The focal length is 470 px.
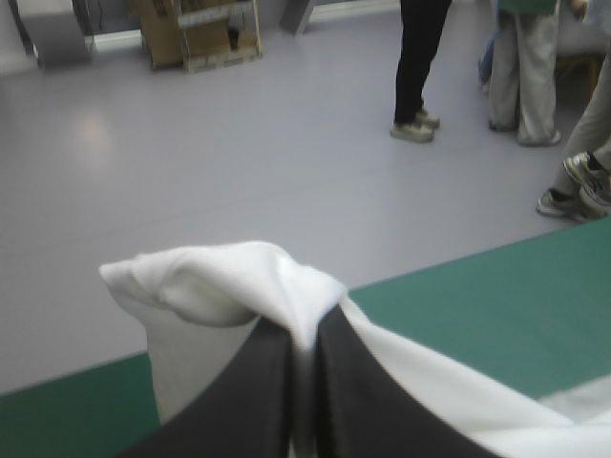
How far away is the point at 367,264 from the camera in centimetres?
199.9

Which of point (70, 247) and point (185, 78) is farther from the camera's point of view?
point (185, 78)

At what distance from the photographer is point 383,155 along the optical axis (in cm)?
279.6

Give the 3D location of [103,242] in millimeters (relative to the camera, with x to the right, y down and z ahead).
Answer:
(-926, 175, 2221)

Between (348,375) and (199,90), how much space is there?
12.911ft

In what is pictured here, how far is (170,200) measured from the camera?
8.168 ft

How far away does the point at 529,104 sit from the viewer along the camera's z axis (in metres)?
2.763

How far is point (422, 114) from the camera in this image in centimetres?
303.5

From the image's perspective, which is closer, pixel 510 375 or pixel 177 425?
pixel 177 425

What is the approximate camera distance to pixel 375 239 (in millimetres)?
2138

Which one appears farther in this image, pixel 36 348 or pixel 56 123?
pixel 56 123

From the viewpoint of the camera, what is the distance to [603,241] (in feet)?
2.814

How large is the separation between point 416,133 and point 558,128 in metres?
0.877

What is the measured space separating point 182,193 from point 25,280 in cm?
83.4

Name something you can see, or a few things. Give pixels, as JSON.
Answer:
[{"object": "T-shirt", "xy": [229, 286]}]

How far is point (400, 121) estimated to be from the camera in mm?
2967

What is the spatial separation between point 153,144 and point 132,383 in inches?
100.07

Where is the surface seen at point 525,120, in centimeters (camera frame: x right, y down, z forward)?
(132.5, -50.4, 282.2)
